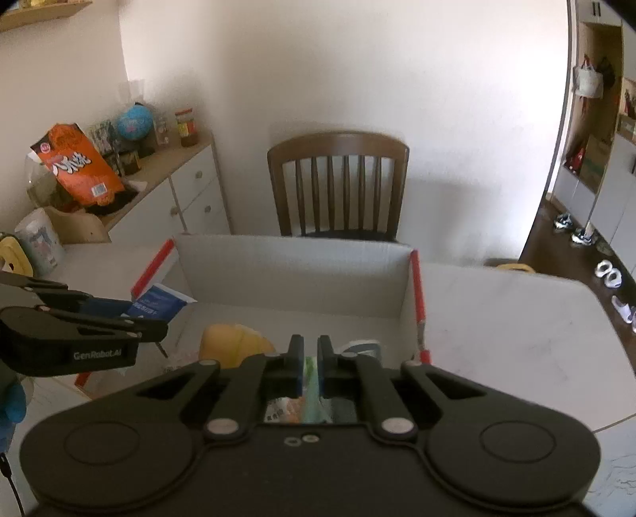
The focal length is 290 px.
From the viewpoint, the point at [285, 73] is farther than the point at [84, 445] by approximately 75.2cm.
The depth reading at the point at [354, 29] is 66.2cm.
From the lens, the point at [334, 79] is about 78.7cm away.
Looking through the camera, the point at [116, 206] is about 56.4cm away.
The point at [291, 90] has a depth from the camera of 82.9cm.
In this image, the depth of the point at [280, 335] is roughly 34.3cm.
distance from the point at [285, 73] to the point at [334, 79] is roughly 15.6cm
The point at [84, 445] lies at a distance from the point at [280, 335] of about 30.7cm.
